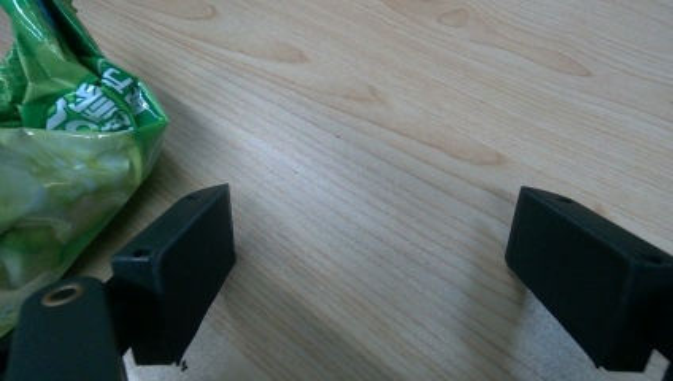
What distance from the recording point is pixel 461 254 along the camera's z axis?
102mm

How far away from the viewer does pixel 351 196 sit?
11.1 cm

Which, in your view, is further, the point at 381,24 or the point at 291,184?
the point at 381,24

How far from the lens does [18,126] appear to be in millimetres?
89

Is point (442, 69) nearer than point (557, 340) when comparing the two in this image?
No

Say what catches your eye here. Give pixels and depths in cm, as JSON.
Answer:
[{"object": "packet", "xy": [64, 159], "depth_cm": 7.4}]

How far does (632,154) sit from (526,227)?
7.0 centimetres

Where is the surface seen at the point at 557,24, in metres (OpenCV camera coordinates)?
(0.097, -0.072, 0.149)

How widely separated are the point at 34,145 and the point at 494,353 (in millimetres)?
118

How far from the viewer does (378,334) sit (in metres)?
0.092

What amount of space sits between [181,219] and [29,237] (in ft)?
0.107

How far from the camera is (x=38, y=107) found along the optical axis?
8.5cm

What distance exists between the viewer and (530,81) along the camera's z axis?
0.438 ft

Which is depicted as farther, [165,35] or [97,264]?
[165,35]

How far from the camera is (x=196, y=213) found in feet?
0.237

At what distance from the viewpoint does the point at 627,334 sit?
0.061 m

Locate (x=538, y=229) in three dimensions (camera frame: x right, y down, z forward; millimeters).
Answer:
(47, 9, 79)

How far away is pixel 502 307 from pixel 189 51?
14.7cm
